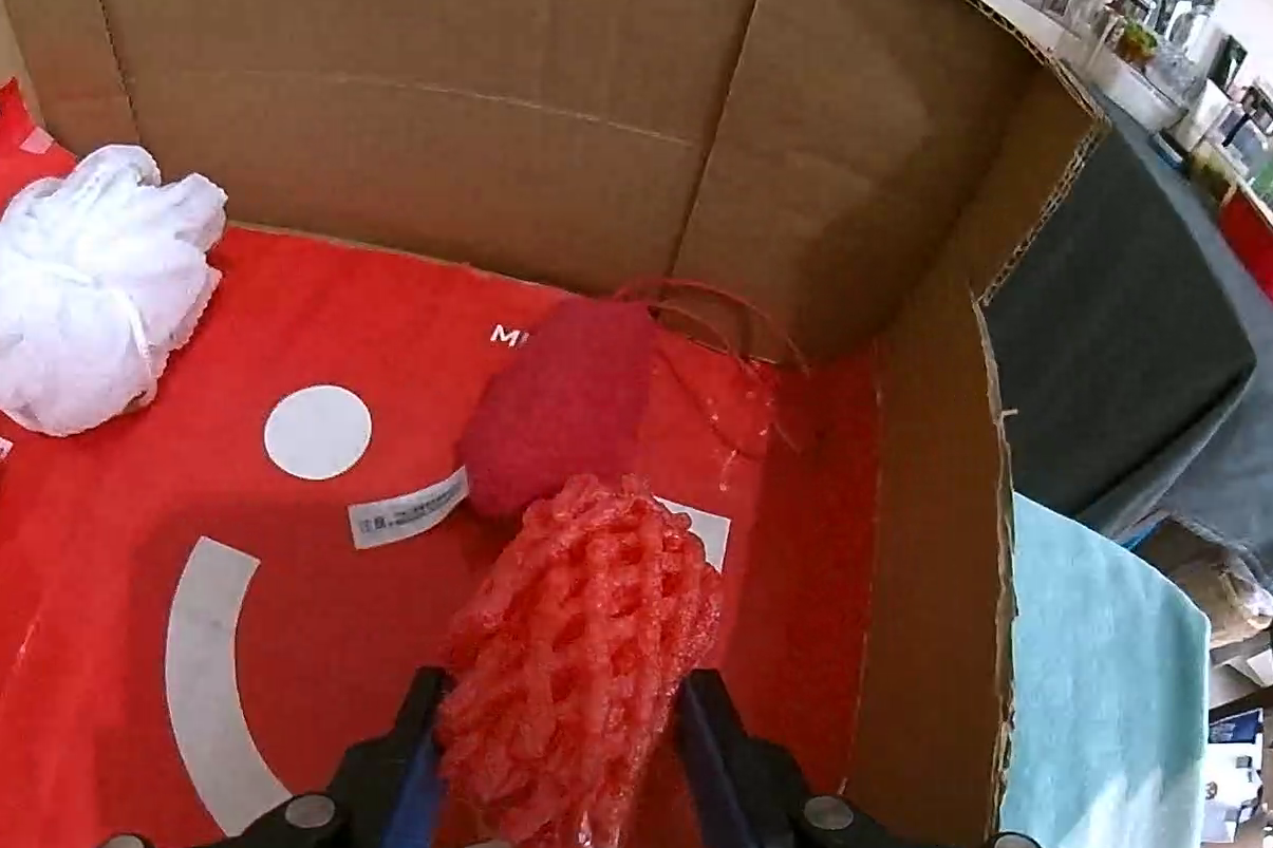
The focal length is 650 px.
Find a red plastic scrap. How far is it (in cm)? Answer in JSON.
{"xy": [575, 646], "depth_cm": 9.9}
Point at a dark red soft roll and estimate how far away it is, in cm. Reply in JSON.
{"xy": [563, 408], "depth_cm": 15.9}
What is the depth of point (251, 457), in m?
0.17
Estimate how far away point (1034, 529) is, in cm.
20.1
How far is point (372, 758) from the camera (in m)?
0.09
